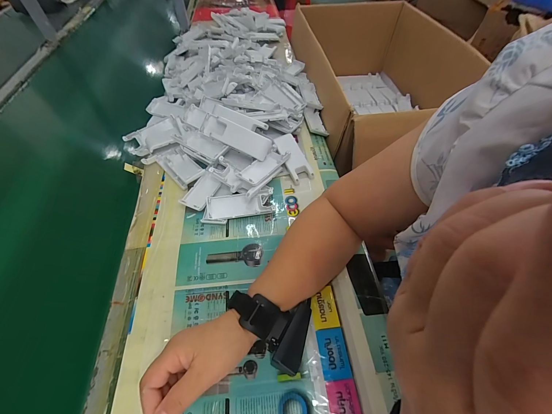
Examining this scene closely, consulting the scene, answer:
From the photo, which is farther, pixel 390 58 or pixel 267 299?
pixel 390 58

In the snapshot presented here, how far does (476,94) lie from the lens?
0.532 ft

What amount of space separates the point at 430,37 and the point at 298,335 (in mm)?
1077

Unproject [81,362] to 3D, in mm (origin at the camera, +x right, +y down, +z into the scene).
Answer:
(-376, 301, 488)

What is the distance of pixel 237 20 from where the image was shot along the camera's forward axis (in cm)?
79.4

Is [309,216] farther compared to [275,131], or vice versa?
[275,131]

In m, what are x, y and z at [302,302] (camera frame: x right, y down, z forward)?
(0.031, 0.114, 0.303)

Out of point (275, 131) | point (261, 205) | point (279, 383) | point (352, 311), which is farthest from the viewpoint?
point (275, 131)

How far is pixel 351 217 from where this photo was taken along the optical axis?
31.2cm

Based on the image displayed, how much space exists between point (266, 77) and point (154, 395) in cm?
54.2

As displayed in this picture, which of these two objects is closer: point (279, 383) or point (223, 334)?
point (223, 334)

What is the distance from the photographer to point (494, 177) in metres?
0.162

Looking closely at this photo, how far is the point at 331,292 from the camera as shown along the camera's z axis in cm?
33.4

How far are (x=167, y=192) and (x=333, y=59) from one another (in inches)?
32.23

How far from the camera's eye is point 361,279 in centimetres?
34.3

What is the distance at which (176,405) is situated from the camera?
0.218 m

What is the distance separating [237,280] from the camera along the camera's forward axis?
346mm

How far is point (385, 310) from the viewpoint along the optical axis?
31.9 centimetres

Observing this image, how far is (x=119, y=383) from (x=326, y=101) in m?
0.540

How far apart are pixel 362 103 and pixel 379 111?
6.0 cm

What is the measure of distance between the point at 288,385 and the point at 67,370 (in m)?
0.464

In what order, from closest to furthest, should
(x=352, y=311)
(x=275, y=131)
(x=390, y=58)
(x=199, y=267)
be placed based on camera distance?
1. (x=352, y=311)
2. (x=199, y=267)
3. (x=275, y=131)
4. (x=390, y=58)

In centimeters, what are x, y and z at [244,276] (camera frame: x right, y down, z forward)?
(-4.3, 9.5, 34.9)
